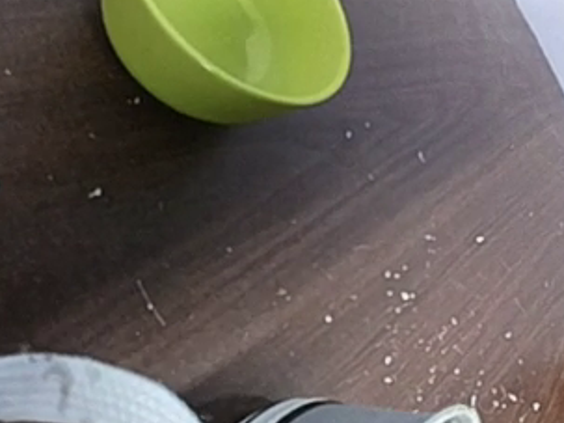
How far from the camera would you say pixel (x=10, y=54) is (inches)? Reply in plain English.
8.4 inches, roughly.
How far from the camera would you say pixel (x=214, y=133) is (inches)? Reply in plain English.
10.6 inches, roughly.
How far from the camera would you say pixel (x=235, y=319) is (inches)? Reply in plain English.
9.4 inches, roughly.
How far from the camera would you say pixel (x=60, y=354) is (inches)? Reply in plain English.
7.4 inches, roughly.
How far from the camera would you say pixel (x=497, y=235) is (inches)? Reply in plain English.
16.3 inches, roughly.
How far from the camera would you say pixel (x=157, y=319) is (inches)? Reply in plain English.
8.5 inches, roughly.
i need the depth for pixel (x=354, y=19)
Measure in inches. Reply in plain English.
The depth is 15.3 inches.
